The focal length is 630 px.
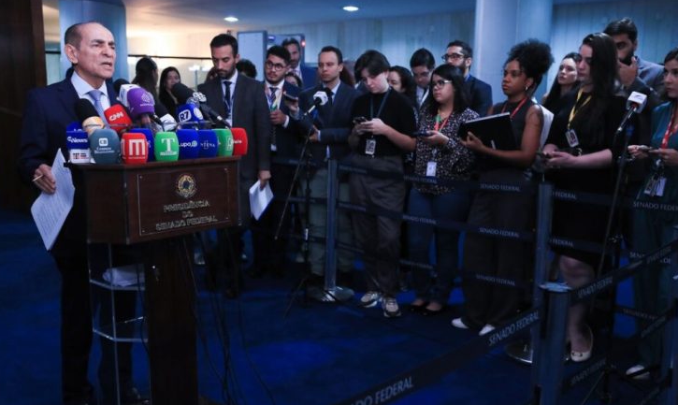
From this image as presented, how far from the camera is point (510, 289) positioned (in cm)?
362

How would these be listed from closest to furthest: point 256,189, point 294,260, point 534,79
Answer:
point 534,79 < point 256,189 < point 294,260

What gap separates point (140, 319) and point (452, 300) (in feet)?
8.74

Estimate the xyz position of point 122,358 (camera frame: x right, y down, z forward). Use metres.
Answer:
(-0.89, 0.64, 2.56)

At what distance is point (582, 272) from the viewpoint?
10.8 feet

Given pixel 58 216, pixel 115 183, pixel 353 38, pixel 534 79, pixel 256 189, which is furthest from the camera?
pixel 353 38

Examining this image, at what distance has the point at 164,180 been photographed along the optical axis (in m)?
1.85

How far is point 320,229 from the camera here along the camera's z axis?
470 cm

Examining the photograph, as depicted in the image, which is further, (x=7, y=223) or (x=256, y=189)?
(x=7, y=223)

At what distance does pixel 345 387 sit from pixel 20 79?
5722 mm

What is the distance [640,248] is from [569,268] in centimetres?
39

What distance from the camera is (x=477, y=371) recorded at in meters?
3.27

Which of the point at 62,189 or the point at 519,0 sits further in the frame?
the point at 519,0

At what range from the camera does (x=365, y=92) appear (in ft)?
15.0

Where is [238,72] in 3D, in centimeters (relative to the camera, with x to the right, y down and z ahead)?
(-72, -93, 448)

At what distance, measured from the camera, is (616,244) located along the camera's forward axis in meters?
2.88

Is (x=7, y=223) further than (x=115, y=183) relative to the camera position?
Yes

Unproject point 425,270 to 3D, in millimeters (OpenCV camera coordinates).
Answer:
(569, 446, 4086)

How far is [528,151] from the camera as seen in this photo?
3403mm

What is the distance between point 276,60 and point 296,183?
0.96m

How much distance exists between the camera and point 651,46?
31.7 feet

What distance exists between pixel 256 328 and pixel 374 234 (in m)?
1.04

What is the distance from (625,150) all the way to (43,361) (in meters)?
3.14
